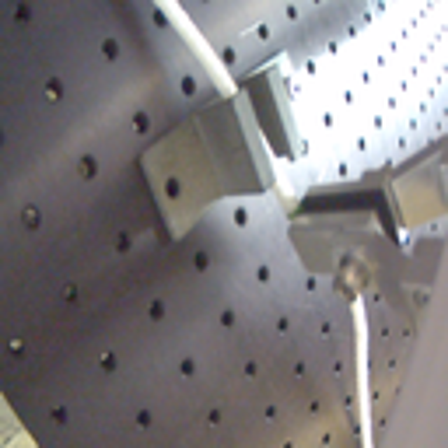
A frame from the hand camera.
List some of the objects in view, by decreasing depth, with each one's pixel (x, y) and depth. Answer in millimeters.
1. white cable: [358, 309]; 196 mm
2. metal bracket: [218, 152]; 146 mm
3. white cable: [225, 85]; 142 mm
4. metal bracket: [267, 92]; 140 mm

